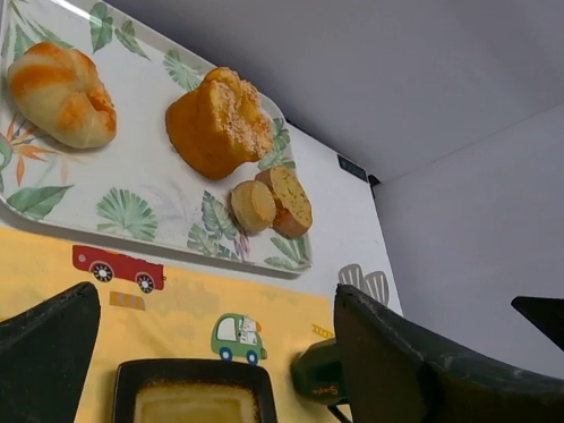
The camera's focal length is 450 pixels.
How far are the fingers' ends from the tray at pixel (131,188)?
35.2 cm
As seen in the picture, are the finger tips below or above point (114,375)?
above
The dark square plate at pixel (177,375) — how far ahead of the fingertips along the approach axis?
8.5 cm
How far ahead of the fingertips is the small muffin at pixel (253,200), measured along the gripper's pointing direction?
31.4 cm
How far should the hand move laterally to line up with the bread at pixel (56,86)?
left 15.4 cm
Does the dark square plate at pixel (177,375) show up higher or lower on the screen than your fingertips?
lower
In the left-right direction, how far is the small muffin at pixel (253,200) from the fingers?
right 3.1 cm
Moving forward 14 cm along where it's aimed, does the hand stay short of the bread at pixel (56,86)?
yes
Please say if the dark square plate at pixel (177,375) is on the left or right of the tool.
left
